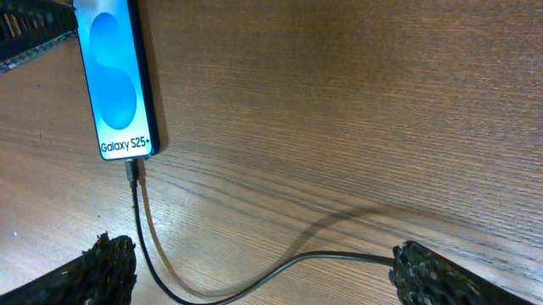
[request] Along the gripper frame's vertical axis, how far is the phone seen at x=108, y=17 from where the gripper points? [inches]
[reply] Up by 3.1 inches
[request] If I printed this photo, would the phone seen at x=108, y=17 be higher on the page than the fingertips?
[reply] Yes
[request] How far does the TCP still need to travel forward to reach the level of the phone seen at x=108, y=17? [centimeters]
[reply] 19.3 centimeters
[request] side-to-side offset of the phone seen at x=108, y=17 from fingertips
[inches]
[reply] Left by 5.6 inches
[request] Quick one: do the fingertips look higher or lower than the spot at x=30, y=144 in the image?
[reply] Lower
